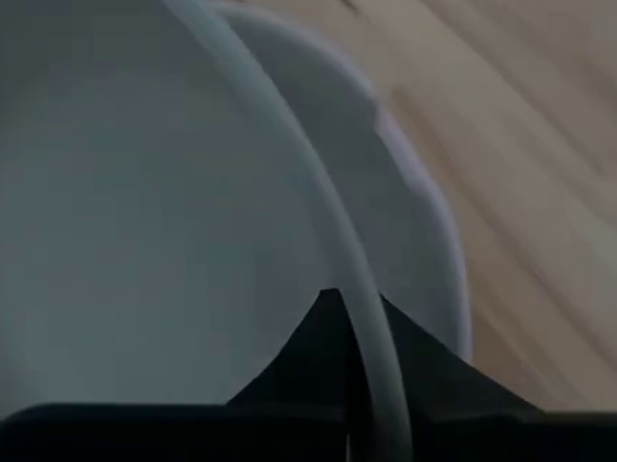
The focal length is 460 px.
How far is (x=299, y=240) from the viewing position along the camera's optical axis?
124 mm

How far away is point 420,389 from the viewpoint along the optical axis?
2.47 inches

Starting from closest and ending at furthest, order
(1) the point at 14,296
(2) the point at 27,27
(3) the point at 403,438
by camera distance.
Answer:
(3) the point at 403,438, (2) the point at 27,27, (1) the point at 14,296

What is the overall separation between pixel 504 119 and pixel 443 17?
0.05m

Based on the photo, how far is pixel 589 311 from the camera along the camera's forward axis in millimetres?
172

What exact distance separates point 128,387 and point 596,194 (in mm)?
180

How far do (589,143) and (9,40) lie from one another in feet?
0.65

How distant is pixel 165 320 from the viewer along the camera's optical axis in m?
0.14

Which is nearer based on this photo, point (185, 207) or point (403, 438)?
point (403, 438)

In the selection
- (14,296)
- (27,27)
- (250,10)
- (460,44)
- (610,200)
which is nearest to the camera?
(27,27)

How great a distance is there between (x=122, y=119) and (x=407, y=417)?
0.366ft

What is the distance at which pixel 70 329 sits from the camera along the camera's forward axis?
5.96 inches

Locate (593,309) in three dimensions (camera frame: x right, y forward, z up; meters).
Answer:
(0.106, 0.172, -0.029)

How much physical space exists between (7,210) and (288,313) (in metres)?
0.10

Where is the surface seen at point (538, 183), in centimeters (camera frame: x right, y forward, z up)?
(9.0, 18.2, 1.9)

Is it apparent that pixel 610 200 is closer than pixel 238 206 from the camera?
No

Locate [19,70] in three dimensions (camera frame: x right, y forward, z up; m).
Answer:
(-0.084, 0.131, 0.047)

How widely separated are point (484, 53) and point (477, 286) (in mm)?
98

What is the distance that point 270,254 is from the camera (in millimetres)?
129

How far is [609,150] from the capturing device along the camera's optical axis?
0.571 ft

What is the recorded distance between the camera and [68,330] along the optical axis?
0.15 metres

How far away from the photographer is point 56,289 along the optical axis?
0.495ft

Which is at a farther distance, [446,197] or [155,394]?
[446,197]
